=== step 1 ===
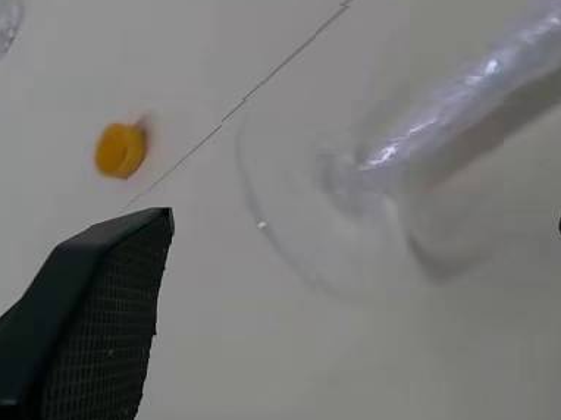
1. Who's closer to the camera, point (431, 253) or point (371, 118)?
point (431, 253)
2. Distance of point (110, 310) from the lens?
75 mm
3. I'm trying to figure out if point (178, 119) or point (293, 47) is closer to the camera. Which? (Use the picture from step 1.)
point (293, 47)
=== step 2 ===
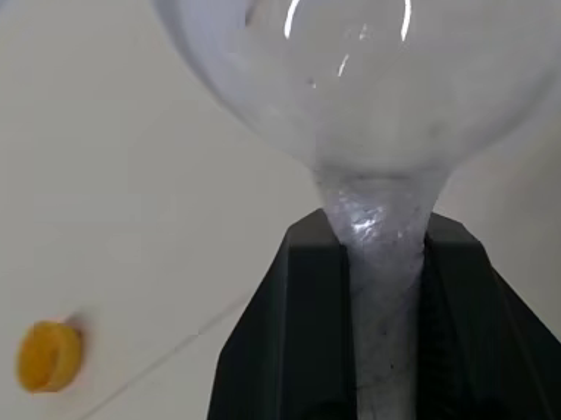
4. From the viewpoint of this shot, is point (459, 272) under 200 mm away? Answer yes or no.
yes
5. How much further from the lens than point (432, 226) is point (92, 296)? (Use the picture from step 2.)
197 mm
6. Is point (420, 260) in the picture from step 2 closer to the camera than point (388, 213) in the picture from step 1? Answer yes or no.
yes
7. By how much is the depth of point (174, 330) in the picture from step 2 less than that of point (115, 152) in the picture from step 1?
90 mm
